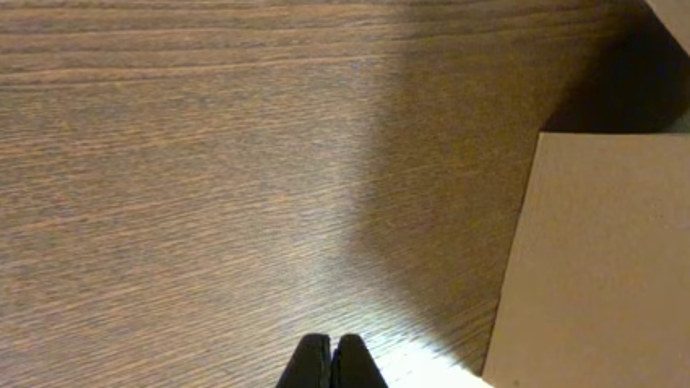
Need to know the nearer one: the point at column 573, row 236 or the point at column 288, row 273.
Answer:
point at column 288, row 273
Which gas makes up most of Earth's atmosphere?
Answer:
Nitrogen
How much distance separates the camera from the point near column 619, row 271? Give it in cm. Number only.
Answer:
23.3
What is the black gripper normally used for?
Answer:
It is used for grasping and holding objects.
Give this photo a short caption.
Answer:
Gripper above a wooden surface
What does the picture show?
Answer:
A brown wood-grain surface with a plain tan panel at the right, a shadow beside it, and the black tips of a gripper at the bottom edge.
